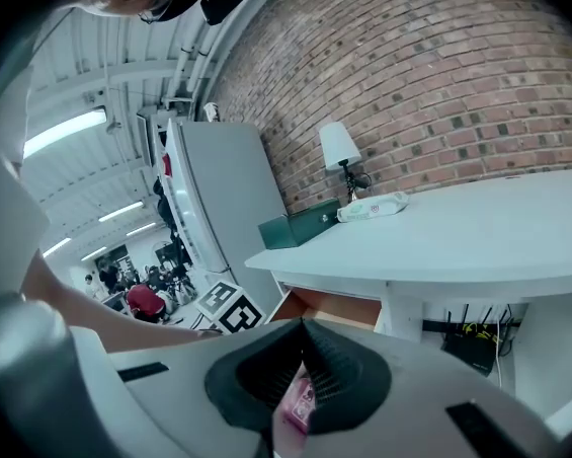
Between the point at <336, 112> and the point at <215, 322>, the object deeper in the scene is the point at <336, 112>.
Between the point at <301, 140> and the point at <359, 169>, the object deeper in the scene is the point at <301, 140>.
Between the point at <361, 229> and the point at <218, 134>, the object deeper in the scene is the point at <218, 134>.
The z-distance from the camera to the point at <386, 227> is two hundred forty-eight millimetres.
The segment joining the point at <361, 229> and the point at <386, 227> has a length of fifty-six millimetres.
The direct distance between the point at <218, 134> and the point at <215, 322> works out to nine hundred eighty-three millimetres.
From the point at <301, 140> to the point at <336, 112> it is two hundred sixty-five millimetres.
